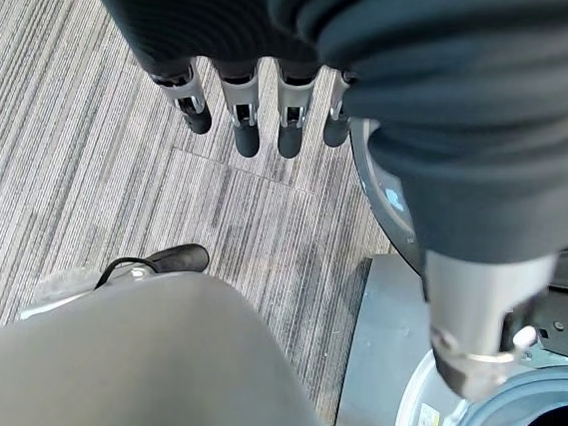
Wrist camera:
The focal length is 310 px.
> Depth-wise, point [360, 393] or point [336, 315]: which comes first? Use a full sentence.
Depth-wise, of point [360, 393] and point [336, 315], the nearer is point [360, 393].
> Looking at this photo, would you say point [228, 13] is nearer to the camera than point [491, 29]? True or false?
false
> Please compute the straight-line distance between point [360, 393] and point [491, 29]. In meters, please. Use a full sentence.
Point [491, 29] lies at a distance from point [360, 393] of about 0.604 m.
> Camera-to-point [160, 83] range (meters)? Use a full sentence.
The estimated depth of point [160, 83] from the camera is 0.124 m.
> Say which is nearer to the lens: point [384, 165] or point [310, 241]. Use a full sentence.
Looking at point [384, 165] and point [310, 241], the camera sits closer to point [384, 165].
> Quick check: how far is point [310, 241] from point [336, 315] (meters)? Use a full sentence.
A string stretched from point [310, 241] to point [336, 315] would measure 0.160 m.
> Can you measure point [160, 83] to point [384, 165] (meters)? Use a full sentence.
The distance of point [160, 83] from point [384, 165] is about 0.097 m.
